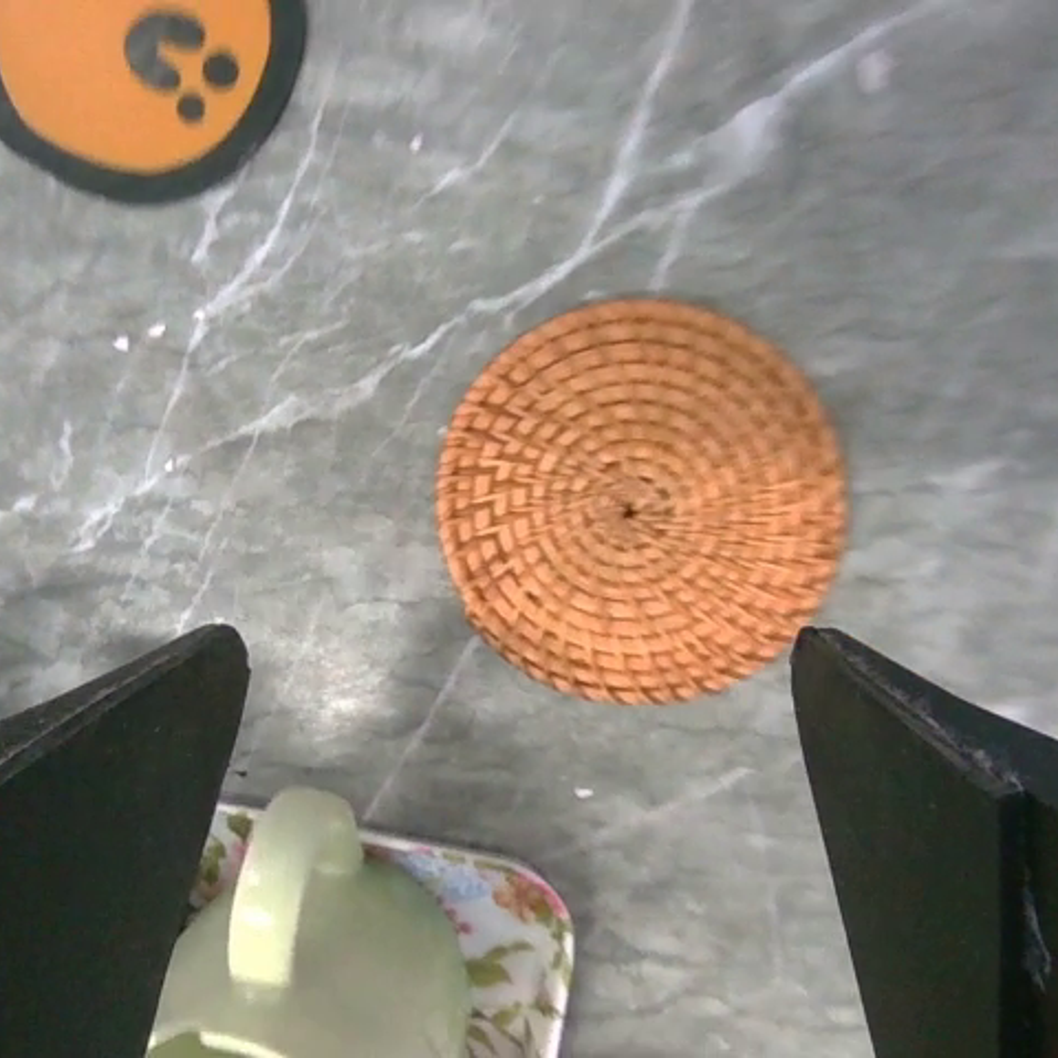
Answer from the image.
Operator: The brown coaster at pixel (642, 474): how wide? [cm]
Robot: 10.7cm, roughly.
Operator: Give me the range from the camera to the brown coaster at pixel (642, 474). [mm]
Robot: About 250mm.
